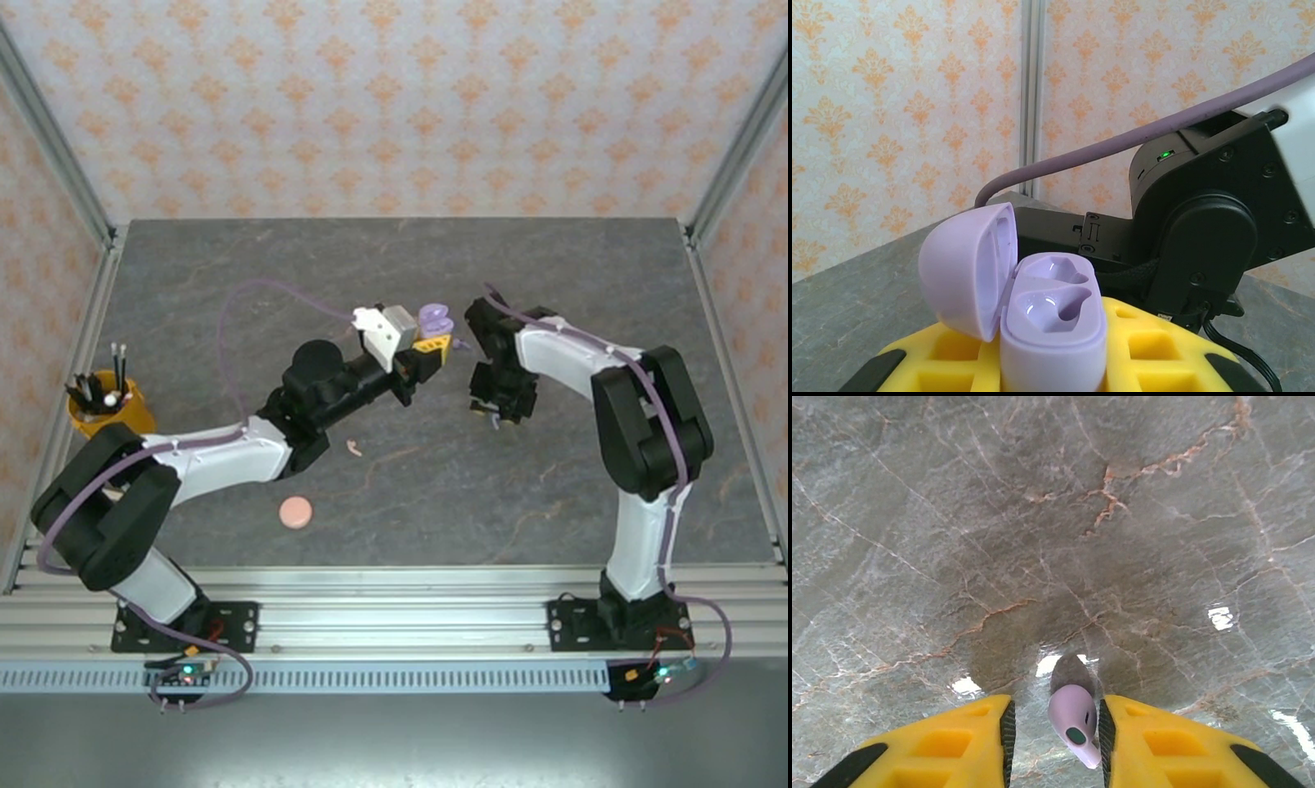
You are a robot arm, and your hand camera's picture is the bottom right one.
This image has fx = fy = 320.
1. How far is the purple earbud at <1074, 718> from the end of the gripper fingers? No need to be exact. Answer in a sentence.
The purple earbud at <1074, 718> is located 1 cm from the end effector's fingertips.
